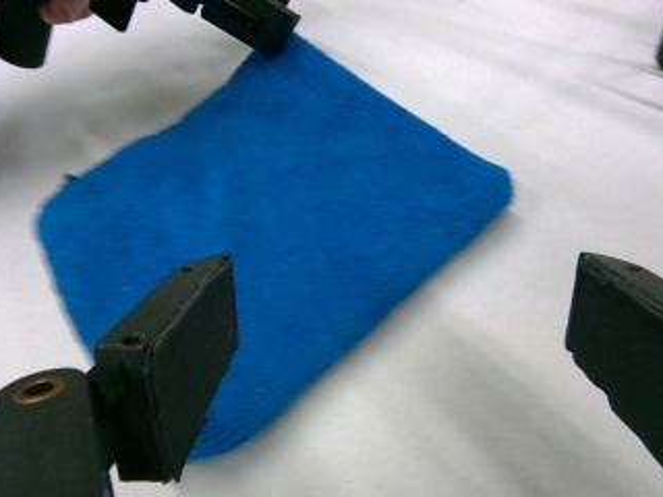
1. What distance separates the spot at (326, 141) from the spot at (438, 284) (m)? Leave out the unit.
0.089
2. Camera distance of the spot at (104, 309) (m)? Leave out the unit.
0.187
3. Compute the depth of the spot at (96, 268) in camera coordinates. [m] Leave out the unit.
0.201
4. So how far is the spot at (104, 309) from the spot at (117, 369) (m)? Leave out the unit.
0.136
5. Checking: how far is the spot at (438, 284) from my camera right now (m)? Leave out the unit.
0.163
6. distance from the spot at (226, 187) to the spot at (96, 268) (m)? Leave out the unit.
0.065
